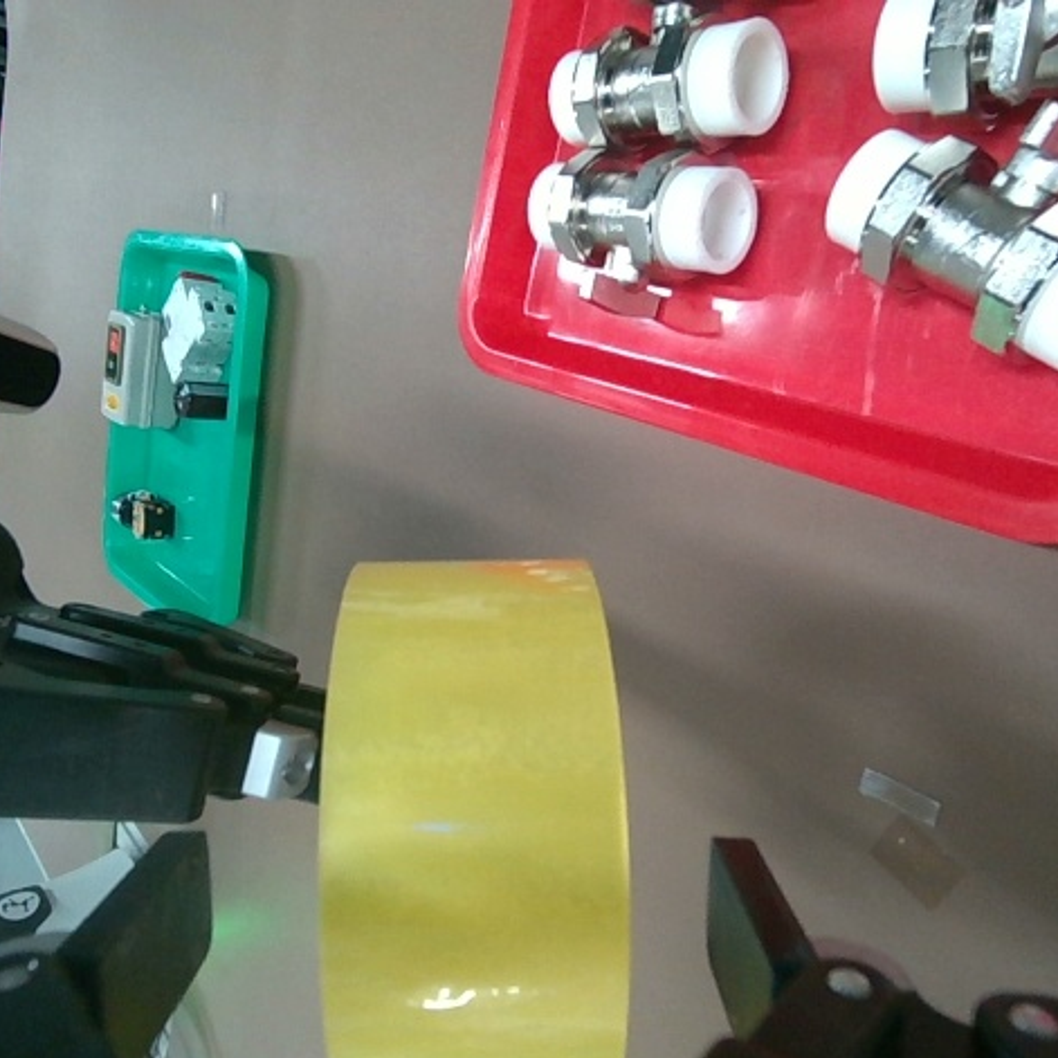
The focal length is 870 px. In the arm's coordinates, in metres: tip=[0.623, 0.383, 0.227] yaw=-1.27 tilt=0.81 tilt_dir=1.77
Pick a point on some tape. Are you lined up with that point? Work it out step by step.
Tape: at (472, 787)
Where the gripper would land if lowered vertically: (469, 859)
Offset right in the image: about 0.006 m
Offset up in the image: about 0.015 m
Image right, in the arm's axes = (cos(yaw), sin(yaw)) = (cos(-1.27), sin(-1.27)) = (0.296, -0.955)
Image up, in the arm's axes = (-sin(yaw), cos(yaw)) = (0.955, 0.296)
Move = offset right * image right + offset up * image up = 0.006 * (0.296, -0.955) + 0.015 * (0.955, 0.296) = (0.016, -0.001) m
New position = tip + move = (0.623, 0.383) + (0.016, -0.001) = (0.639, 0.382) m
Distance to move = sqrt(0.016^2 + (-0.001)^2) = 0.016 m
Lined up (within 0.02 m)? 0.016 < 0.02, so yes
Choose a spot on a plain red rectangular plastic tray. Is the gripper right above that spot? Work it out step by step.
Plain red rectangular plastic tray: at (832, 376)
Where the gripper would land if lowered vertically: (469, 859)
Offset right in the image: about -0.040 m, ignoring height (the point only appears right of the landing spot because of the viewpoint)
Offset up in the image: about 0.116 m
Image right, in the arm's axes = (cos(yaw), sin(yaw)) = (cos(-1.27), sin(-1.27)) = (0.296, -0.955)
Image up, in the arm's axes = (-sin(yaw), cos(yaw)) = (0.955, 0.296)
Move = offset right * image right + offset up * image up = -0.040 * (0.296, -0.955) + 0.116 * (0.955, 0.296) = (0.099, 0.073) m
New position = tip + move = (0.623, 0.383) + (0.099, 0.073) = (0.722, 0.456) m
Distance to move = sqrt(0.099^2 + 0.073^2) = 0.123 m
Lined up (within 0.02 m)? 0.123 >= 0.02, so no
